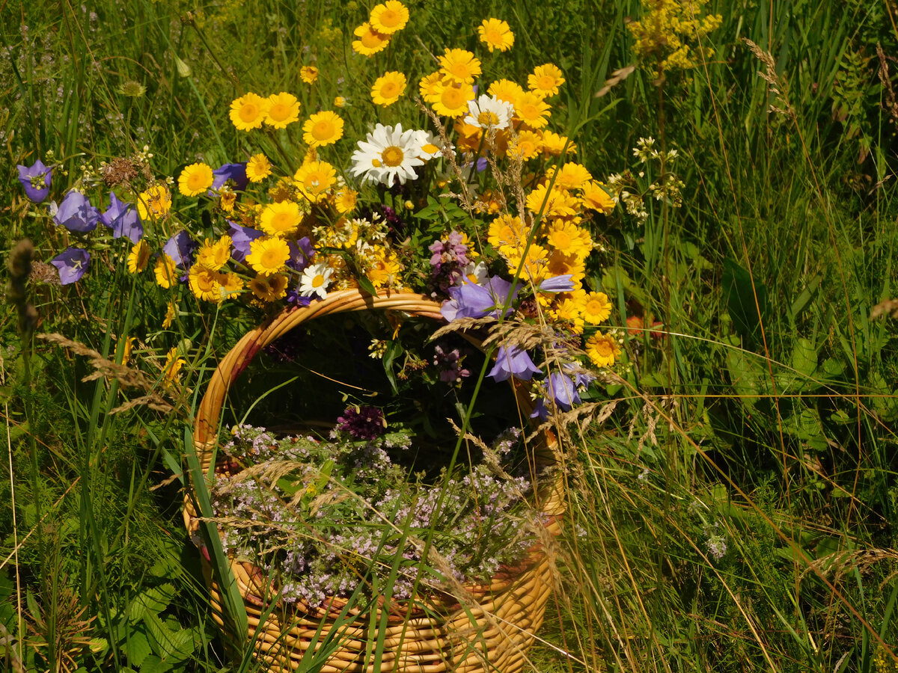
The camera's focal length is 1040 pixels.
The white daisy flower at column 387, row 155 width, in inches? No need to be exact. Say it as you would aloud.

Two inches.

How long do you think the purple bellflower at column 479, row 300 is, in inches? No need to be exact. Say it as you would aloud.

Two inches.

